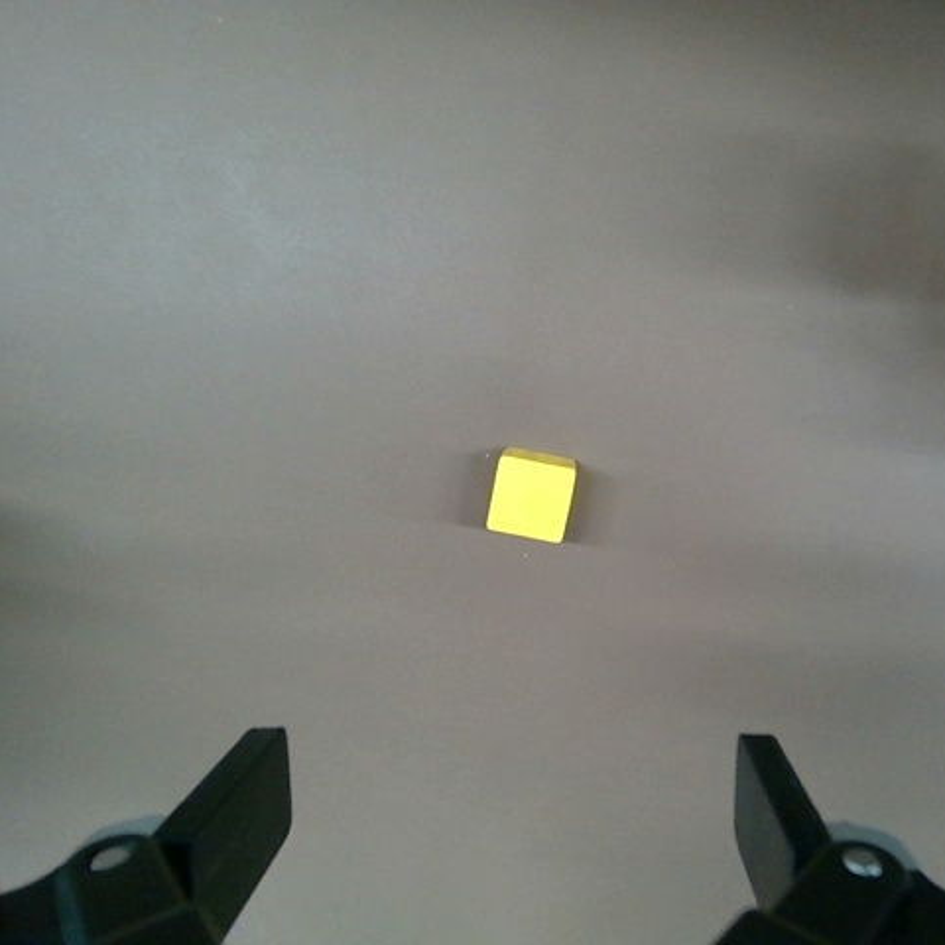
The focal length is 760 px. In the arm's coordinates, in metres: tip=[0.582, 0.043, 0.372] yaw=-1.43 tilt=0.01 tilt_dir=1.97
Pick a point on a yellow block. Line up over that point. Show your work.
Yellow block: pixel (532, 493)
Where the gripper would land: (554, 508)
Gap right in the picture ≈ -0.015 m
Gap up in the picture ≈ 0.010 m
Picture right, in the arm's axes = (cos(yaw), sin(yaw)) = (cos(-1.43), sin(-1.43)) = (0.140, -0.990)
Picture up, in the arm's axes = (-sin(yaw), cos(yaw)) = (0.990, 0.140)
Move = gap right × picture right + gap up × picture up = -0.015 × (0.140, -0.990) + 0.010 × (0.990, 0.140) = (0.008, 0.016) m
Target = tip + move = (0.582, 0.043) + (0.008, 0.016) = (0.590, 0.059) m
Distance to move = √(0.008² + 0.016²) = 0.018 m
Already lined up (within 0.02 m)? 0.018 < 0.02, so yes
